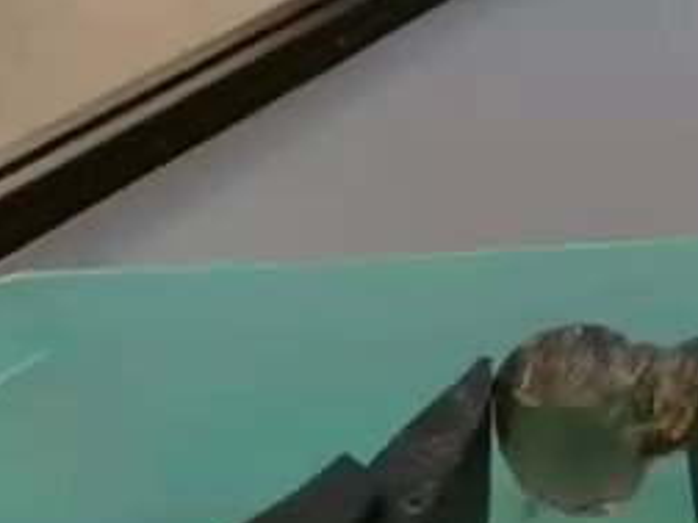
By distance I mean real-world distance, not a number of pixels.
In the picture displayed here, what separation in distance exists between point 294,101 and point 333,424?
15.2 cm

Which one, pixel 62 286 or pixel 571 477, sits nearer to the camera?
pixel 571 477

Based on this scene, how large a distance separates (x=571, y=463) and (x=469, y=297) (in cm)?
7.6

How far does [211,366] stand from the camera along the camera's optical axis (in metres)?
0.187

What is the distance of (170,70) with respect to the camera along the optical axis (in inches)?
12.04

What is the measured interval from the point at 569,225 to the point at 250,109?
0.397 feet

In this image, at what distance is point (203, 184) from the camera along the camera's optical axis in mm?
293

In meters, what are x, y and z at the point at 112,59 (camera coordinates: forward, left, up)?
(1.928, 0.479, 0.420)

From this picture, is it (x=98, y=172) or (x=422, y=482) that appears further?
(x=98, y=172)

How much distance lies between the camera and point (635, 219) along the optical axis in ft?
0.841

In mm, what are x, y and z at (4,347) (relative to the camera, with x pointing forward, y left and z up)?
(177, 62, -16)

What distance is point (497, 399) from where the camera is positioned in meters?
0.098

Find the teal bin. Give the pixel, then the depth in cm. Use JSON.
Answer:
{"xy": [148, 416], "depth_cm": 19.8}

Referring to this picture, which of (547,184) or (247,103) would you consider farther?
(247,103)

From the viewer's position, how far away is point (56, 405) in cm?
18.9

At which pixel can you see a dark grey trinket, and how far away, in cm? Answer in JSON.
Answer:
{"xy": [594, 408], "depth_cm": 9.3}

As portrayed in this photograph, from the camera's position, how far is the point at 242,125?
1.023 feet

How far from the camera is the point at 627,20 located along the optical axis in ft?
1.088

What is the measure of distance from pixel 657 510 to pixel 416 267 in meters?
0.082
